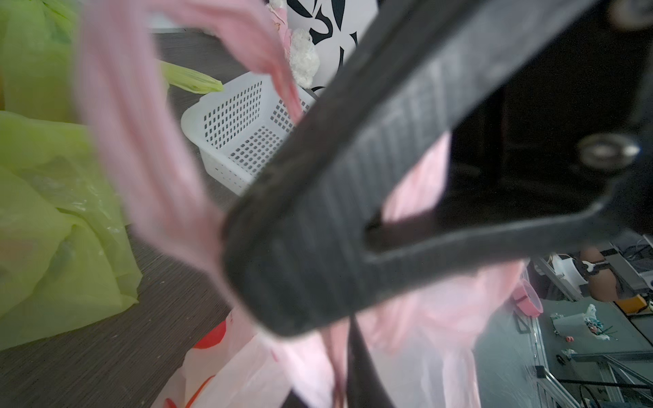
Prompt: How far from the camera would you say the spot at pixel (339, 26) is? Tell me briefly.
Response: Depth: 25.9 inches.

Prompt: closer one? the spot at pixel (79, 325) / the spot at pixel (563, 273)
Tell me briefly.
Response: The spot at pixel (79, 325), I think.

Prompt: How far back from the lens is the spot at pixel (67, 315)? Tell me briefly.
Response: 8.1 inches, roughly.

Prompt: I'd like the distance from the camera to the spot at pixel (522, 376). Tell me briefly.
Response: That's 23.3 inches.

